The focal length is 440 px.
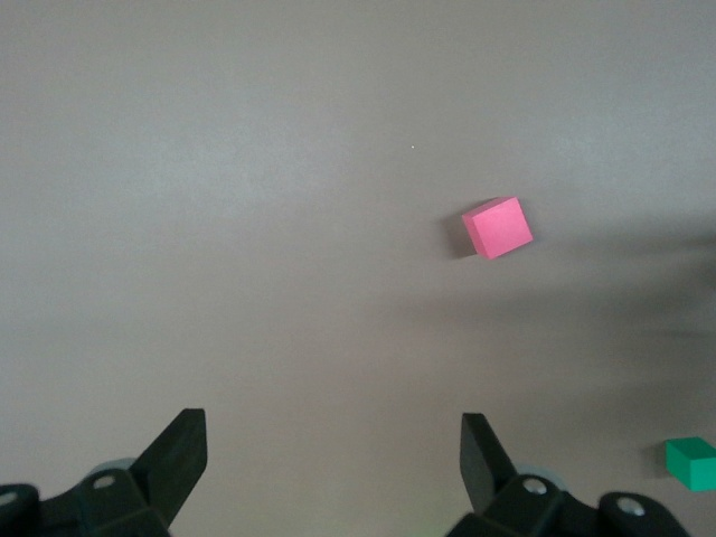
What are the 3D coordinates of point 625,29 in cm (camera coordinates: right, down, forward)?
(33.8, -31.1, 54.9)

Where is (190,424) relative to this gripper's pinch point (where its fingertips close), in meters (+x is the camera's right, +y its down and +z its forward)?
(-0.044, -0.014, -0.026)

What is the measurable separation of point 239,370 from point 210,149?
316mm

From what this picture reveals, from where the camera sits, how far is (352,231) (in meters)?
0.598

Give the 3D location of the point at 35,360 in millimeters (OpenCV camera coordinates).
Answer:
(-484, 130, 638)

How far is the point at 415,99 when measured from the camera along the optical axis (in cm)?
56.8

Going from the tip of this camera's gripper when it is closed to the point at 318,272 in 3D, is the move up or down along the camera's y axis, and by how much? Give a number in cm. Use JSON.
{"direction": "up", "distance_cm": 6.3}

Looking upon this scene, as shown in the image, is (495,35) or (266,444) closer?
(495,35)

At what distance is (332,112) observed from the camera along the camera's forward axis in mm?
572

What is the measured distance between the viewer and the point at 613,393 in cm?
63.4

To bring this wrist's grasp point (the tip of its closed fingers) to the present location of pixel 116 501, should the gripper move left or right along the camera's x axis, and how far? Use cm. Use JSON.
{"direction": "left", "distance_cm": 4.5}

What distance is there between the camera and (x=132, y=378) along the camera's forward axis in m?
0.641

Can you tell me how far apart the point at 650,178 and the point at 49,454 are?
3.173ft

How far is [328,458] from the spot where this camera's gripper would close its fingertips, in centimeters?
54.1

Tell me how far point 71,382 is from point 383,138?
0.580m

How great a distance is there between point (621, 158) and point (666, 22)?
171 millimetres

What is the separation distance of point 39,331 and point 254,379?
32.2 centimetres

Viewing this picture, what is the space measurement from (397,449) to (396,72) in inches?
21.08

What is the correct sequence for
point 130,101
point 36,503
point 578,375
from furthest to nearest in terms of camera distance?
point 578,375 → point 130,101 → point 36,503

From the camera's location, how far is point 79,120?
578 millimetres

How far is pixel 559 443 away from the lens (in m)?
0.648

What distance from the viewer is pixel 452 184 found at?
1.921 feet

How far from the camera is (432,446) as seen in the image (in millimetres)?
652

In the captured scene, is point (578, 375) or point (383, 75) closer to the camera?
point (383, 75)

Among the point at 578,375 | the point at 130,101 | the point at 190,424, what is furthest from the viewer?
the point at 578,375

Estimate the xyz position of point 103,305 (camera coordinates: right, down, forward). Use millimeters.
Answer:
(-373, 47, 622)

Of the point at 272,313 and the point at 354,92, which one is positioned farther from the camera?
the point at 272,313
